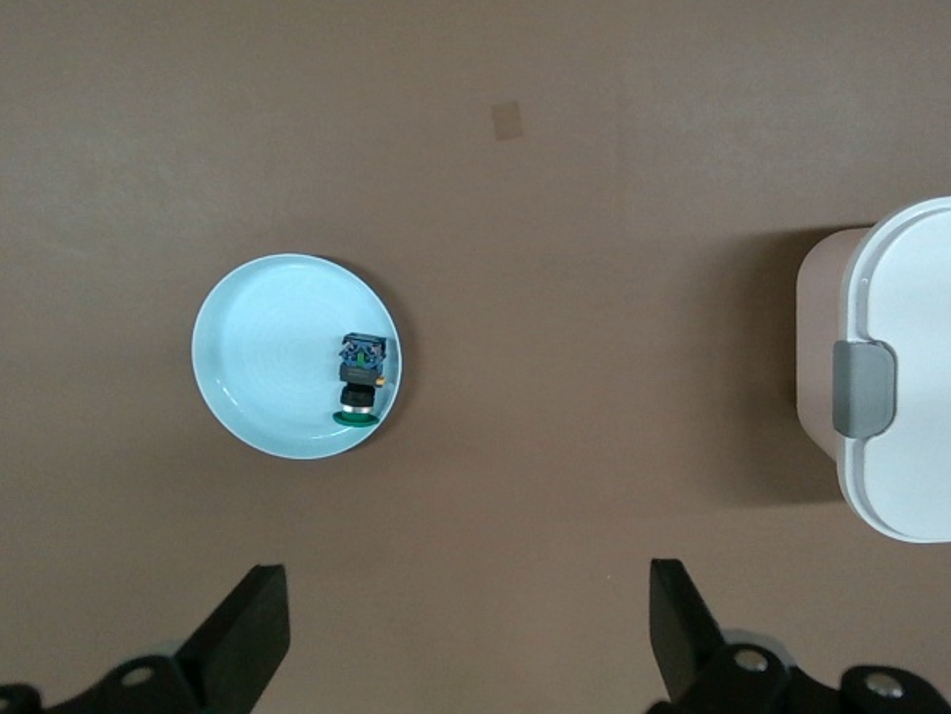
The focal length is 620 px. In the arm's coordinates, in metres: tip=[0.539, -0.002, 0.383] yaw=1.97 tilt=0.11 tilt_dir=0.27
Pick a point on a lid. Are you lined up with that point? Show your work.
Lid: pixel (926, 469)
Going straight down, the gripper lands at: (506, 324)
Error right in the image ≈ 0.283 m
Error up in the image ≈ -0.076 m
Image right, in the arm's axes = (cos(yaw), sin(yaw)) = (cos(1.97), sin(1.97)) = (-0.389, 0.921)
Image up, in the arm's axes = (-sin(yaw), cos(yaw)) = (-0.921, -0.389)
Move = error right * image right + error up * image up = 0.283 * (-0.389, 0.921) + (-0.076) * (-0.921, -0.389) = (-0.040, 0.290) m
Target = tip + move = (0.539, -0.002) + (-0.040, 0.290) = (0.499, 0.288) m
Distance to move = sqrt((-0.040)^2 + 0.290^2) = 0.293 m
Lined up (within 0.02 m)? 0.293 >= 0.02, so no
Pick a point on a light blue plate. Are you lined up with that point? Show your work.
Light blue plate: pixel (272, 325)
Going straight down, the gripper lands at: (506, 324)
Error right in the image ≈ -0.209 m
Error up in the image ≈ 0.002 m
Image right, in the arm's axes = (cos(yaw), sin(yaw)) = (cos(1.97), sin(1.97)) = (-0.389, 0.921)
Image up, in the arm's axes = (-sin(yaw), cos(yaw)) = (-0.921, -0.389)
Move = error right * image right + error up * image up = -0.209 * (-0.389, 0.921) + 0.002 * (-0.921, -0.389) = (0.079, -0.193) m
Target = tip + move = (0.539, -0.002) + (0.079, -0.193) = (0.618, -0.195) m
Distance to move = sqrt(0.079^2 + (-0.193)^2) = 0.209 m
Lined up (within 0.02 m)? 0.209 >= 0.02, so no
